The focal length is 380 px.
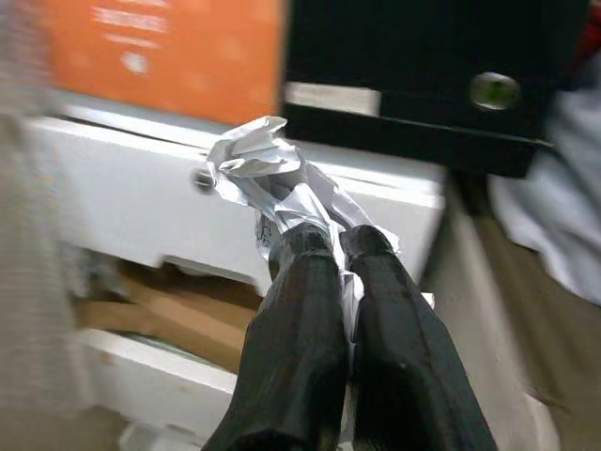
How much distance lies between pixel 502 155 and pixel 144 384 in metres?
0.506

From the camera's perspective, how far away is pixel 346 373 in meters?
0.061

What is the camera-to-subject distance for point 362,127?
0.315 metres

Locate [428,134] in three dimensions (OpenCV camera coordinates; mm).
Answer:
(103, -68, 305)

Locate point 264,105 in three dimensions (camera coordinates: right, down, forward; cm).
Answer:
(-3.1, -9.9, 33.0)

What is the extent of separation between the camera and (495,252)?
0.339 metres

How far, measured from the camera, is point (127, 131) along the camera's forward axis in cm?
38.9

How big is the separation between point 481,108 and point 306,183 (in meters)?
0.235

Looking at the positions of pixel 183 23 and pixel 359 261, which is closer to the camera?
pixel 359 261

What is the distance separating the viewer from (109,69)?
14.00 inches

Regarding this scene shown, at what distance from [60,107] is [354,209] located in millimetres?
408

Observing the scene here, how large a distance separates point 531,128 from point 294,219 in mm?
260

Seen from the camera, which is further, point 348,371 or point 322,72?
point 322,72

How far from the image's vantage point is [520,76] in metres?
0.268

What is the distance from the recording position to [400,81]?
0.948ft

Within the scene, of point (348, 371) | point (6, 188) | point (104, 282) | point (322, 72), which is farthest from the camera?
point (104, 282)

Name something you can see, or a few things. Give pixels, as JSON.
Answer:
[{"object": "crumpled white paper", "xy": [268, 182]}]

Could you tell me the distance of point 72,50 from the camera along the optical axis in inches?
13.97
